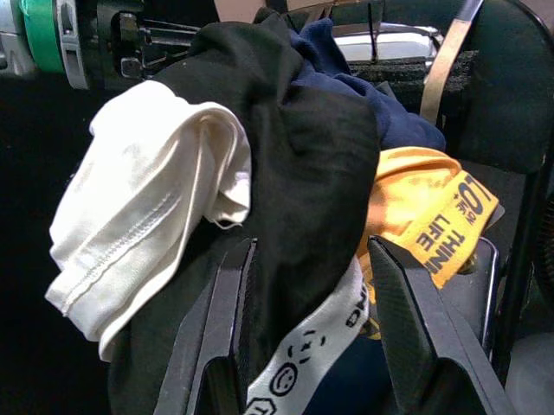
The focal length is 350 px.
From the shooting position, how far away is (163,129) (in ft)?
0.450

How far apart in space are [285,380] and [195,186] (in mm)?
87

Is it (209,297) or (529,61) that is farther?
(529,61)

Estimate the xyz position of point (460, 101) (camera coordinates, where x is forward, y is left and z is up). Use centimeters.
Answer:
(31.7, -16.5, 9.2)

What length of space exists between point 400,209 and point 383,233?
0.019m

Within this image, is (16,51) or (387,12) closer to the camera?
(16,51)

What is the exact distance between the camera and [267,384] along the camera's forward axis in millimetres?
139

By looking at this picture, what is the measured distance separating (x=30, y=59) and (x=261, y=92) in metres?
0.169

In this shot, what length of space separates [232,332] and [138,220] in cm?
8.8

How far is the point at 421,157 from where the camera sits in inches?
8.30

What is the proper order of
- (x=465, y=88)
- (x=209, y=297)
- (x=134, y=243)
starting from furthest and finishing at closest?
(x=465, y=88)
(x=134, y=243)
(x=209, y=297)

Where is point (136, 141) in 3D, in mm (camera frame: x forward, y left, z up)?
(146, 60, 26)

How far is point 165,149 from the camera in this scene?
13.4cm

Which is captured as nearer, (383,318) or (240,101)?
(383,318)

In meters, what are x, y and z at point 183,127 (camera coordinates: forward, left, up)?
(0.134, 0.036, 0.029)

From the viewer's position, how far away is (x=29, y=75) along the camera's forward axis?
0.760 ft

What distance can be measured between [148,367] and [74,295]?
46mm

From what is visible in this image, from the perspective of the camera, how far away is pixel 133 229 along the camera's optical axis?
0.474ft

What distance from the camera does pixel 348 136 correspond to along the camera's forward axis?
152 millimetres

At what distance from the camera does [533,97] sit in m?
0.336

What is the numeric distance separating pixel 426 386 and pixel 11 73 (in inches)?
11.09

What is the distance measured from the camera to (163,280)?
151mm

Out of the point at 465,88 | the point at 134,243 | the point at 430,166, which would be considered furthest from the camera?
the point at 465,88
